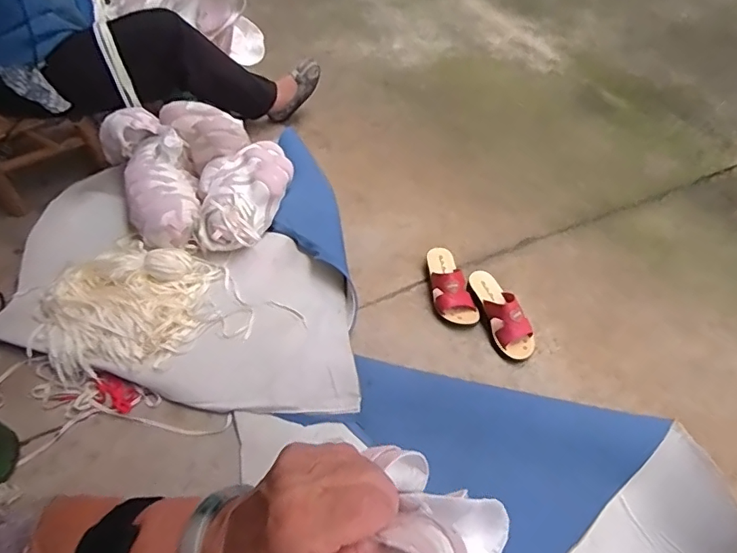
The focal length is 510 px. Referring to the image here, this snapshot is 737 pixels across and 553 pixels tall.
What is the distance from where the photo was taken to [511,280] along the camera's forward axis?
120.1 cm

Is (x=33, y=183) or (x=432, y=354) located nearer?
(x=432, y=354)

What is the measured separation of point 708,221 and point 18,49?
1714mm

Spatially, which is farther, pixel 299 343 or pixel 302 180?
pixel 302 180

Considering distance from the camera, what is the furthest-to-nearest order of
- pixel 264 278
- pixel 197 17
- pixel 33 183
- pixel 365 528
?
pixel 197 17
pixel 33 183
pixel 264 278
pixel 365 528

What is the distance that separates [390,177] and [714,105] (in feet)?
4.287

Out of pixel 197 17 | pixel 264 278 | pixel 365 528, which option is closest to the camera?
pixel 365 528

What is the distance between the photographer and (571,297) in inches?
46.03

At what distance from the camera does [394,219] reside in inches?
52.46

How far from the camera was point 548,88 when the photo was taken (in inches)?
71.14

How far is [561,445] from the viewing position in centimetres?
90.1

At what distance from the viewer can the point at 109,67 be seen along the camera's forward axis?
1.250 m

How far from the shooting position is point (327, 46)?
6.596 ft

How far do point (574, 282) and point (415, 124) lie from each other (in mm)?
734

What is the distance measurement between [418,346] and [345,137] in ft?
2.533

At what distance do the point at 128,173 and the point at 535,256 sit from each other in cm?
102.1

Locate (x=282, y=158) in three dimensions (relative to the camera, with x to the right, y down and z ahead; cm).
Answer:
(-21.4, -29.4, 131.2)

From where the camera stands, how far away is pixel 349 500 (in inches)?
9.14

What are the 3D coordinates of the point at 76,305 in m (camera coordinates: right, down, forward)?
(-0.607, 0.063, 1.087)

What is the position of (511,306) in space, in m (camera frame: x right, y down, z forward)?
(0.300, 0.063, 1.051)

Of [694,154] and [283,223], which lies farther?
[694,154]

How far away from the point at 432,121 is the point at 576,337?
866 mm

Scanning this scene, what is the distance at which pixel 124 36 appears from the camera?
4.153ft
